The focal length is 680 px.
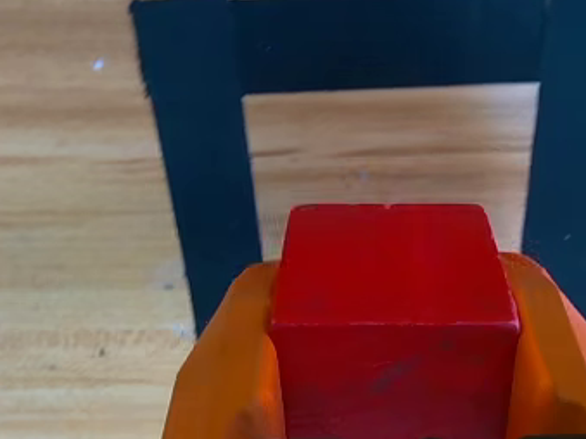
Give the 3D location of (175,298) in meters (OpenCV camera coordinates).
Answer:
(-0.030, 0.020, 0.175)

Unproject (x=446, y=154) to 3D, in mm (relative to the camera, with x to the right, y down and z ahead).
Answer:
(34, -14, 149)

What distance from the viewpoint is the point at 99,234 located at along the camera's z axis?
0.167m

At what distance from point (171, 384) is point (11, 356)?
4.4 centimetres

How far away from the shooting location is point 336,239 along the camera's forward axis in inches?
4.88

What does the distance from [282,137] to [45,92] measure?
0.169 ft

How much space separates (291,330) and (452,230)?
36mm

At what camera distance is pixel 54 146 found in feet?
0.515

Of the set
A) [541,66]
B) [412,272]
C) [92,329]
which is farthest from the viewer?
[92,329]

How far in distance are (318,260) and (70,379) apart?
4.12 inches

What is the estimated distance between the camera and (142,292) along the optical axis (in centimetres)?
17.5

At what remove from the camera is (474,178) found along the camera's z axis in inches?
5.94

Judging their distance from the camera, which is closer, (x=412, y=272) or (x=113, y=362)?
(x=412, y=272)

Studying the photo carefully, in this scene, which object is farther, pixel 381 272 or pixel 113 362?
pixel 113 362

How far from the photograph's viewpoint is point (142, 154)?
15.6cm

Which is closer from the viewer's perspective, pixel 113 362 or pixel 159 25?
pixel 159 25

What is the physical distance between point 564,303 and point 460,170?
47 millimetres

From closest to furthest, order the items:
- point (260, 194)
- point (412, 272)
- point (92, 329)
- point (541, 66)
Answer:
point (412, 272) < point (541, 66) < point (260, 194) < point (92, 329)

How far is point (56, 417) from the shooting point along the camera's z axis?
199mm

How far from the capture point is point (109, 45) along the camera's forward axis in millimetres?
144

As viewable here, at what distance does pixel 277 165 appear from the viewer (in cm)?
15.4

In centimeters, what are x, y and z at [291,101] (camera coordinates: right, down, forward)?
(0.0, -2.5, 14.6)
